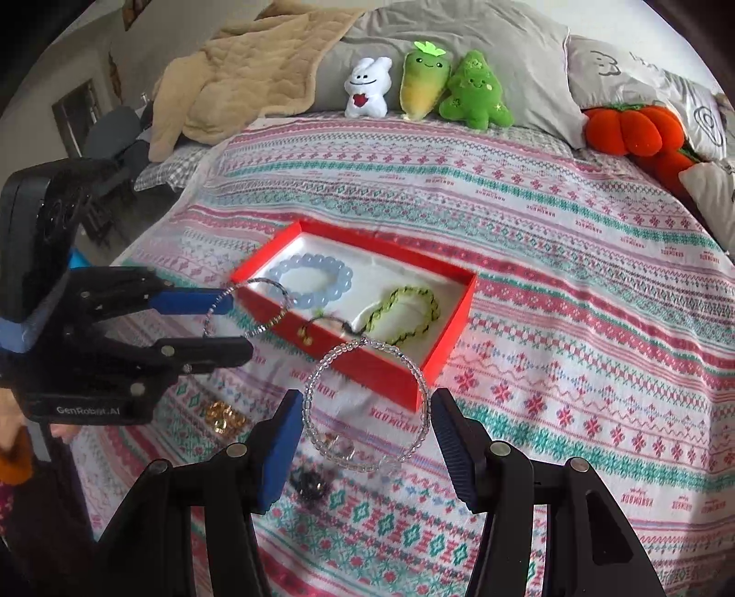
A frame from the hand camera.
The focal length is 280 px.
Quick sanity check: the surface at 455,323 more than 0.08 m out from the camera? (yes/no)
Yes.
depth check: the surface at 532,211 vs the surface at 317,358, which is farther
surface at 532,211
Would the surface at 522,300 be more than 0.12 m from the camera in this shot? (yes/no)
Yes.
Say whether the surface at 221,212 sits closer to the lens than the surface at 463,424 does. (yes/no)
No.
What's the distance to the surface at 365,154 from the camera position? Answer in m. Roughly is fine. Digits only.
0.41
